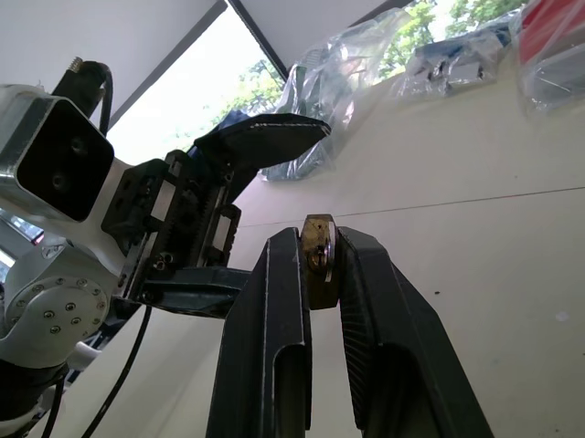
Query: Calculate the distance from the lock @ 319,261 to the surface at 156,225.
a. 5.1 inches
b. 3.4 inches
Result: b. 3.4 inches
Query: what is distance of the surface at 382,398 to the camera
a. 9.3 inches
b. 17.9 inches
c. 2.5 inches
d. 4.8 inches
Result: c. 2.5 inches
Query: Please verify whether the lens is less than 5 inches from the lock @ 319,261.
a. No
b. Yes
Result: b. Yes
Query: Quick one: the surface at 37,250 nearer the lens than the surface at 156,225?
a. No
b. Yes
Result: a. No
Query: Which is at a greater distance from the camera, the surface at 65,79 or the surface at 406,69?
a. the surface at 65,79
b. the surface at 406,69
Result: b. the surface at 406,69
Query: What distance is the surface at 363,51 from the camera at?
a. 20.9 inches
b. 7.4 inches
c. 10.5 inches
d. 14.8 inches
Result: a. 20.9 inches
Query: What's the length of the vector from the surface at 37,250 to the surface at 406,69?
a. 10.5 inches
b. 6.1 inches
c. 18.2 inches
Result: c. 18.2 inches
